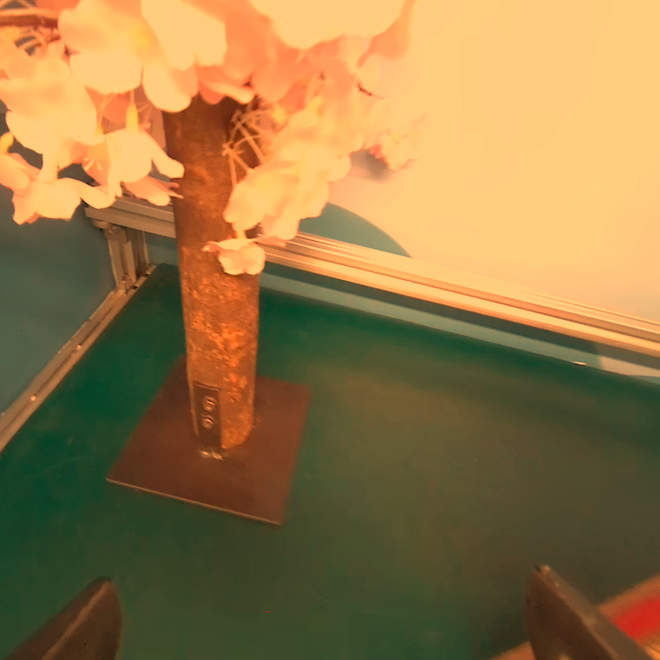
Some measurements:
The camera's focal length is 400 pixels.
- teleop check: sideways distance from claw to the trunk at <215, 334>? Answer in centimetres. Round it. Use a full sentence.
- The arm's lateral step to align the jaws with the trunk at <215, 334> is 7 cm left.
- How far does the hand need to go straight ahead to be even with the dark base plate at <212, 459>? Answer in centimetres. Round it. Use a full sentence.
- Ignoring sideways offset, the dark base plate at <212, 459> is ahead of the fingertips along the gripper's axis by 20 cm.
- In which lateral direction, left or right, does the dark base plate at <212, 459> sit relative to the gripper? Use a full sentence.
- In the photo, the dark base plate at <212, 459> is found to the left of the gripper.
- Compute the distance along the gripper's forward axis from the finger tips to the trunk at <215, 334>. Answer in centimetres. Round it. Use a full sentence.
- Moving straight along its axis, the tool tip reaches the level of the trunk at <215, 334> after 17 cm.
